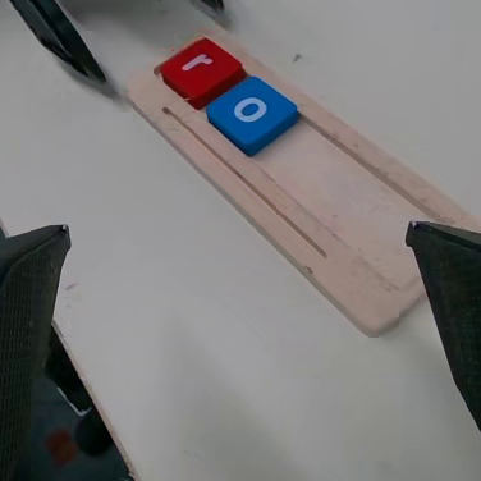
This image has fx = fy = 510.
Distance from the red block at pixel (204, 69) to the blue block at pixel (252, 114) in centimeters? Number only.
3.9
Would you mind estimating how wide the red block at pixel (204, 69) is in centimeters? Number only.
3.3
